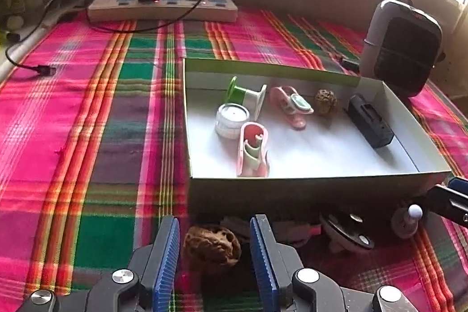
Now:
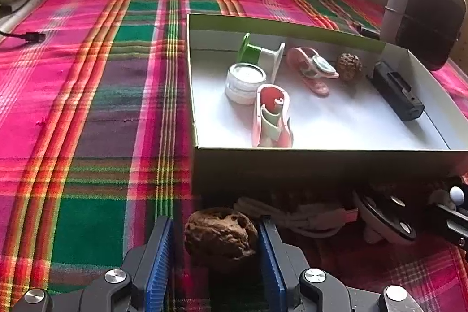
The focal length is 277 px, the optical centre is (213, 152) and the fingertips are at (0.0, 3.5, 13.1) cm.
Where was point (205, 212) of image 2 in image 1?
[201, 227]
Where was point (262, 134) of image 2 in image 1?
[245, 165]
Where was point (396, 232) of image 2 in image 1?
[355, 244]
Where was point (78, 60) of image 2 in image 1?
[88, 95]
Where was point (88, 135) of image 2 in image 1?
[101, 164]
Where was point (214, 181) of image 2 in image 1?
[204, 204]
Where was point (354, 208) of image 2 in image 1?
[317, 224]
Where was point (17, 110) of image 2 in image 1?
[35, 139]
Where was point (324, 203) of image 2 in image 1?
[294, 220]
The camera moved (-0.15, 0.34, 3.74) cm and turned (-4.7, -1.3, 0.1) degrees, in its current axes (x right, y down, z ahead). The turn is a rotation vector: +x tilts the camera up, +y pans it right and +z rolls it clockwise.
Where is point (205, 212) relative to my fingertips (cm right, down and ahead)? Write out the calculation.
Match in image 1: (201, 227)
Lens distortion: too large to triangulate
Depth by eye ≈ 11.4 cm
Right of the camera = (x − centre x) × depth ÷ focal length = (205 − 213) × 11.4 ÷ 277 = -0.3 cm
Down from the camera = (y − centre y) × depth ÷ focal length = (212 − 152) × 11.4 ÷ 277 = 2.5 cm
From the fingertips = (right, down, depth) − fingertips = (-0.3, 2.5, 11.4) − (0.0, 3.5, 13.1) = (-0.3, -1.0, -1.7) cm
Between the fingers? maybe
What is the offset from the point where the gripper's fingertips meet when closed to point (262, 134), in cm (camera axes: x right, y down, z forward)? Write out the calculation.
Match in image 1: (245, 165)
Lens distortion: small
Corrected for the turn = (245, 165) rotated by (4.7, 1.3, -0.1) degrees = (251, 142)
Parallax in x = 251 − 262 = -11 px
Pixels from centre = 251 − 213 = 38 px
Depth = (focal length × move right − pixels from centre × move ahead) ÷ parallax = (277 × (-0.15) − 38 × 3.74) ÷ (-11) = (-41.55 − 142.12) ÷ (-11) = -183.67 ÷ (-11) = 16.7 cm
Right of the camera = (x − centre x) × depth ÷ focal length = (262 − 213) × 16.7 ÷ 277 = 3.0 cm
Down from the camera = (y − centre y) × depth ÷ focal length = (134 − 152) × 16.7 ÷ 277 = -1.1 cm
From the fingertips = (right, down, depth) − fingertips = (3.0, -1.1, 16.7) − (0.0, 3.5, 13.1) = (3.0, -4.6, 3.6) cm
Between the fingers? no
